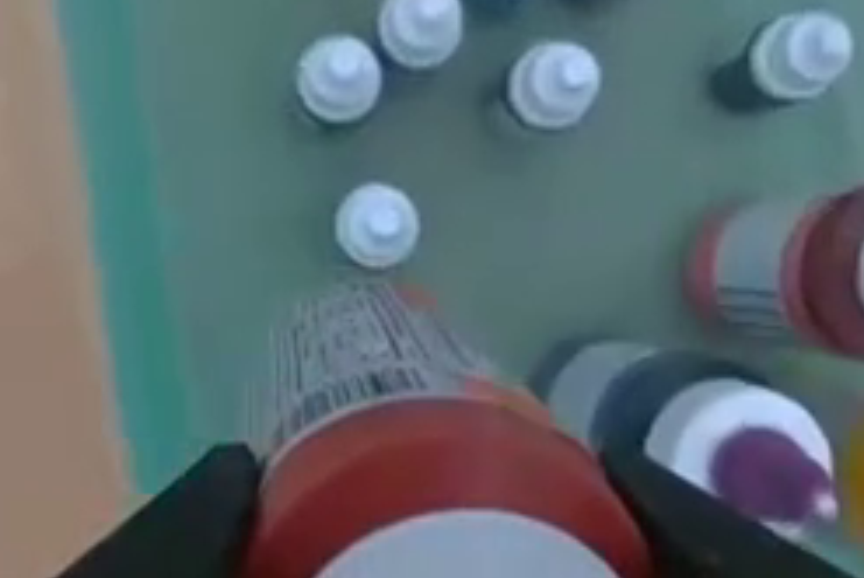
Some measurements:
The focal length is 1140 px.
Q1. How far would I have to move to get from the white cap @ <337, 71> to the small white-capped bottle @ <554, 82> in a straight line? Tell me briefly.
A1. The estimated distance from the small white-capped bottle @ <554, 82> to the white cap @ <337, 71> is 46 millimeters.

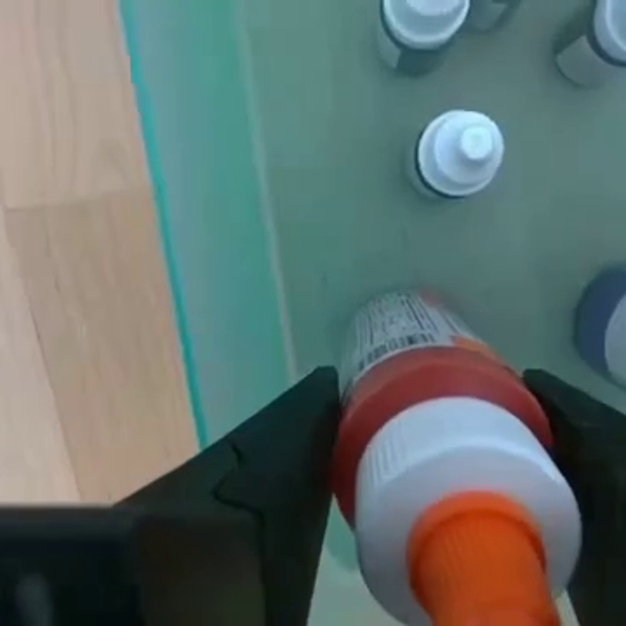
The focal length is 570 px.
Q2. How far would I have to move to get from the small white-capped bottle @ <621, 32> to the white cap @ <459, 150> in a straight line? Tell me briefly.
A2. The estimated distance from the white cap @ <459, 150> to the small white-capped bottle @ <621, 32> is 42 millimeters.

